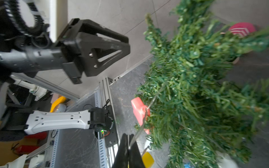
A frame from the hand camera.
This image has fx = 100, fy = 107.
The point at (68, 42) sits 0.12 meters from the camera.
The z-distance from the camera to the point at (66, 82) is 0.61 meters.
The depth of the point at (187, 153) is 0.18 meters.
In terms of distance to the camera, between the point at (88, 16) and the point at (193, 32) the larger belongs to the point at (88, 16).
